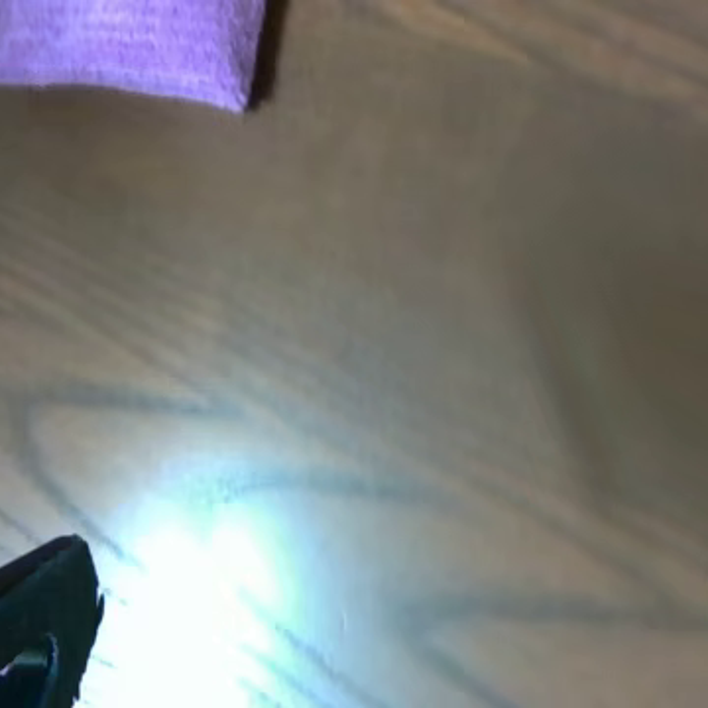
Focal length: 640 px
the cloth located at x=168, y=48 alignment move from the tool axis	left by 9.4 centimeters / up by 7.6 centimeters
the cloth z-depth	25.7 centimeters
